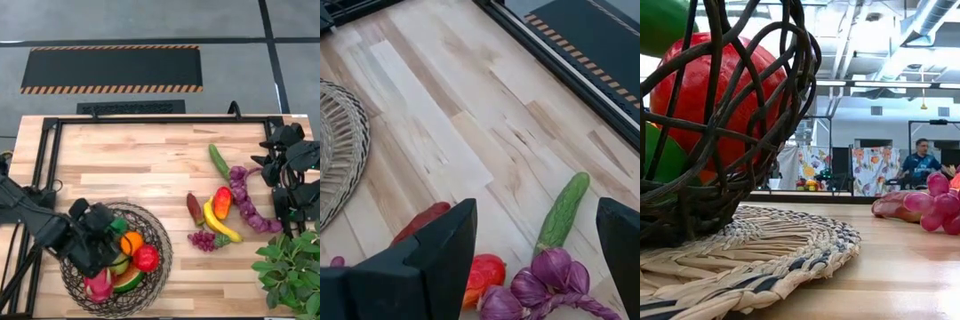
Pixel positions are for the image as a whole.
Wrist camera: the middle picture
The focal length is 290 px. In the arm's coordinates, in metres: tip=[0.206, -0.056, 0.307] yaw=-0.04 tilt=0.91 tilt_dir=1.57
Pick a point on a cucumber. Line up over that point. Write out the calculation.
Cucumber: at (561, 211)
Where the gripper would land: (530, 300)
Error right in the picture ≈ 0.048 m
Error up in the picture ≈ 0.119 m
Picture right, in the arm's axes = (cos(yaw), sin(yaw)) = (cos(-0.04), sin(-0.04)) = (0.999, -0.040)
Picture up, in the arm's axes = (-sin(yaw), cos(yaw)) = (0.040, 0.999)
Move = error right × picture right + error up × picture up = 0.048 × (0.999, -0.040) + 0.119 × (0.040, 0.999) = (0.053, 0.117) m
Target = tip + move = (0.206, -0.056) + (0.053, 0.117) = (0.259, 0.061) m
Length of the move = √(0.053² + 0.117²) = 0.128 m
Already lined up (within 0.02 m)? 0.128 ≥ 0.02, so no
